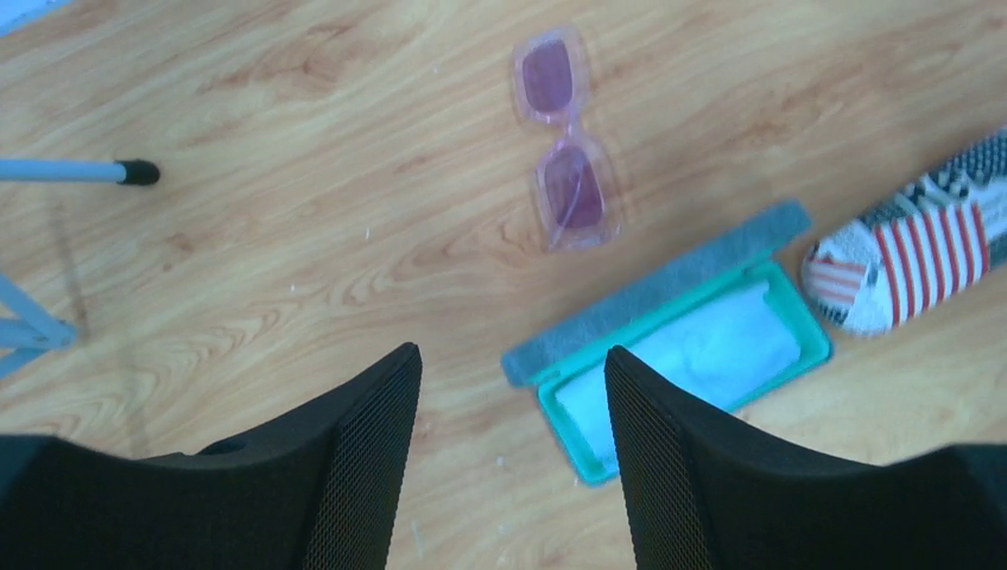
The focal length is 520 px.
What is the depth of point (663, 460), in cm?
9.0
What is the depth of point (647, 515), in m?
0.10
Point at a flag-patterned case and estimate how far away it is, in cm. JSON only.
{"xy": [924, 242], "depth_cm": 26.3}
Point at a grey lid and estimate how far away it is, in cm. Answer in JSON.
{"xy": [767, 232], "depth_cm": 23.2}
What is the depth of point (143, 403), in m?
0.36
